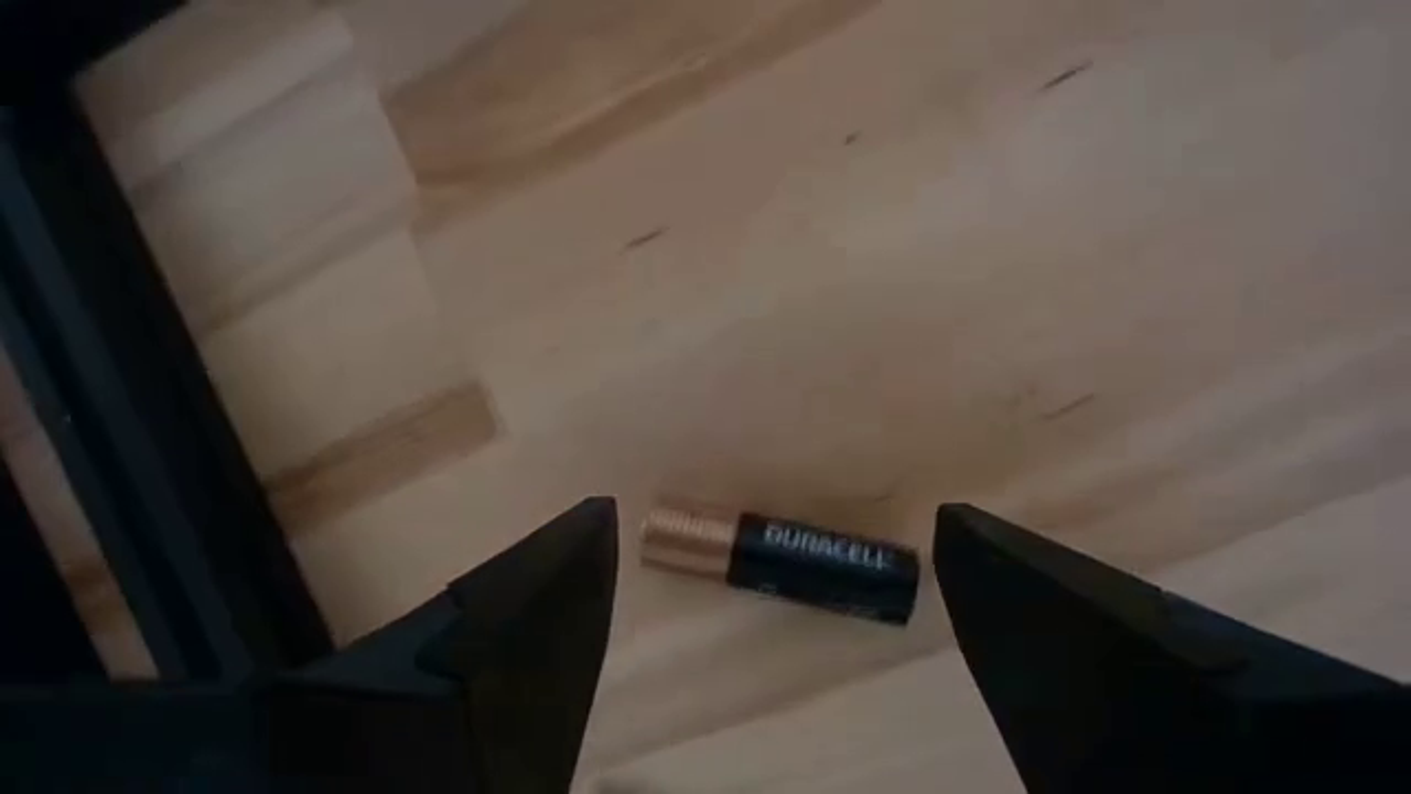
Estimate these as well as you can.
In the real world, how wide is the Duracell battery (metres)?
Roughly 0.014 m
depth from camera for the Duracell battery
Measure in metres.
Roughly 0.126 m
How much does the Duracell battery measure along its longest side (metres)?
Roughly 0.050 m
